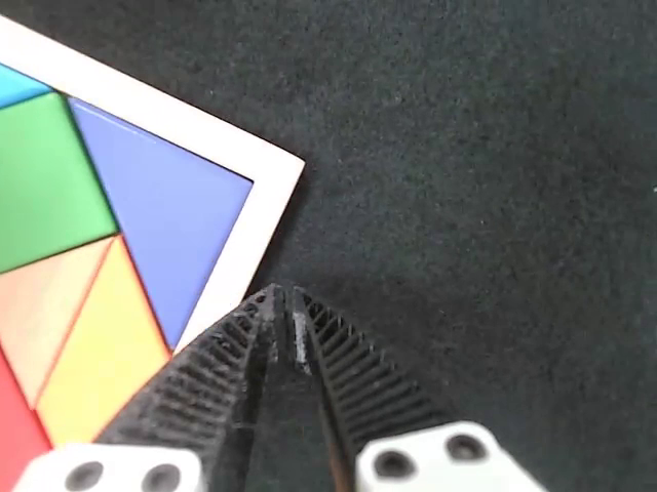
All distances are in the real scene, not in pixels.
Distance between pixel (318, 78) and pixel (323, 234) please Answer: About 4.3 cm.
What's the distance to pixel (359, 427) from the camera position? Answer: Maybe 8.4 cm.
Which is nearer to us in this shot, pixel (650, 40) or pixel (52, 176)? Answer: That would be pixel (52, 176).
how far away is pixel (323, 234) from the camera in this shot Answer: Depth: 13.2 cm.
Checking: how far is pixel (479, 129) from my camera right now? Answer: Roughly 13.5 cm from the viewpoint.
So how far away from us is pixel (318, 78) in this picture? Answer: 12.7 cm.
